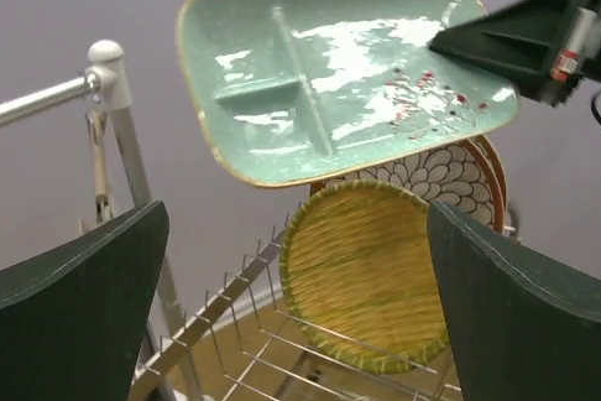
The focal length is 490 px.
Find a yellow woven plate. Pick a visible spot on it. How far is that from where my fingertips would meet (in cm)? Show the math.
Where the fingertips would meet: at (295, 214), depth ≈ 14.9 cm
Yellow woven plate: at (358, 280), depth ≈ 45.4 cm
Forward = object depth - fingertip depth = 45.4 - 14.9 = 30.5 cm
Right of the fingertips ≈ 4.6 cm
Down from the fingertips ≈ 10.0 cm
Total distance = √(forward² + right² + down²) = √(30.5² + 4.6² + 10.0²) = 32.4 cm
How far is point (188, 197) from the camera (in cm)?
82.3
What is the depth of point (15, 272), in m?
0.09
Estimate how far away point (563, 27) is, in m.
0.31
